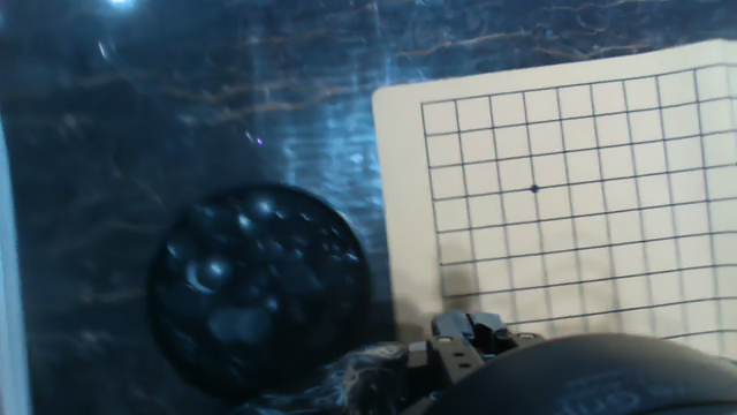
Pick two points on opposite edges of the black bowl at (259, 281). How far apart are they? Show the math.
Physical size ≈ 12.8 cm
Opposite edges: (149, 322), (364, 257)
Apparent size = √((364 - 149)² + (322 - 257)²) = 225 px
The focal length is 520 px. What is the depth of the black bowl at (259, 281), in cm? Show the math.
Depth = focal length · physical size / apparent size = 520 · 12.8 / 225 = 29.6 cm
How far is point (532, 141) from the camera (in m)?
0.36
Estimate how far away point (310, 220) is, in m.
0.31
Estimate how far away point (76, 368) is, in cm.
34.3
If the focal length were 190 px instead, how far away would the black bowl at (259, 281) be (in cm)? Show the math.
Depth = focal length · physical size / apparent size = 190 · 12.8 / 225 = 10.8 cm
